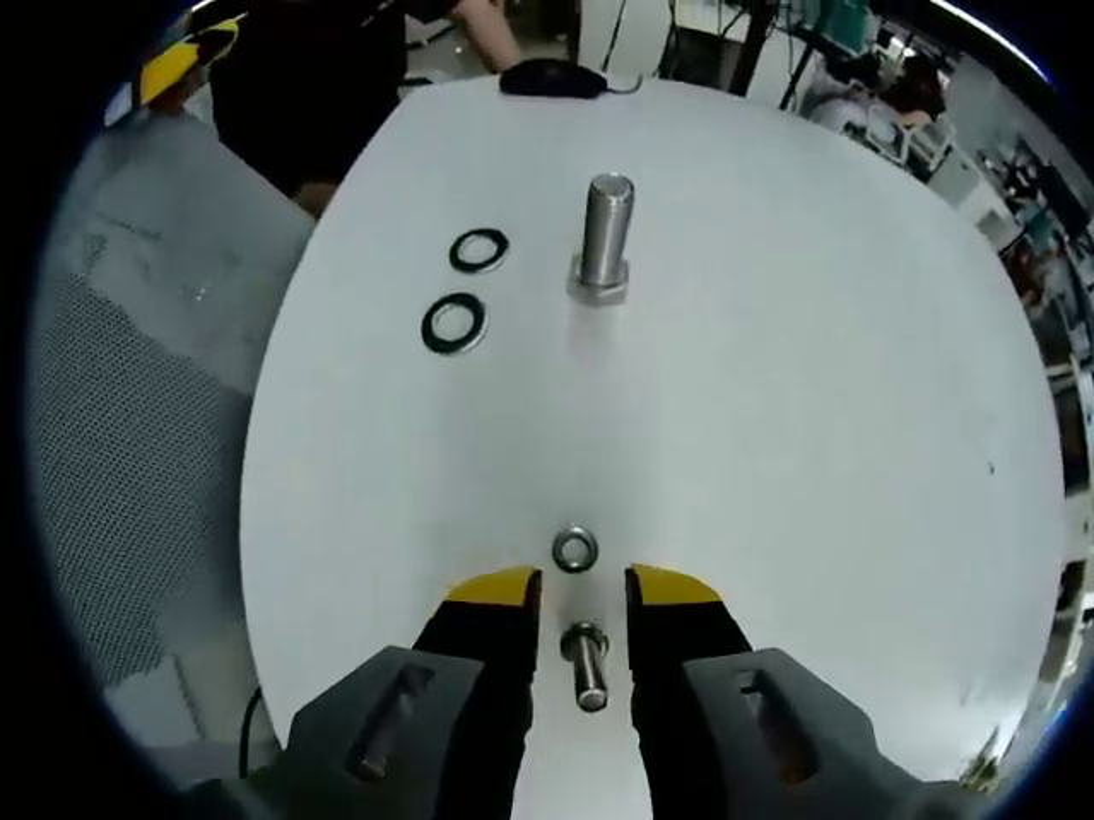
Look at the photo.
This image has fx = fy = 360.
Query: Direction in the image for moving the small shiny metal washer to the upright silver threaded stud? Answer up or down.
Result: up
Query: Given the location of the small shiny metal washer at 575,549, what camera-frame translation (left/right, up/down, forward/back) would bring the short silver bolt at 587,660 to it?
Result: left by 0.3 centimetres, up by 2.8 centimetres, forward by 4.3 centimetres
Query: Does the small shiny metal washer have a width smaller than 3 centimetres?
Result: yes
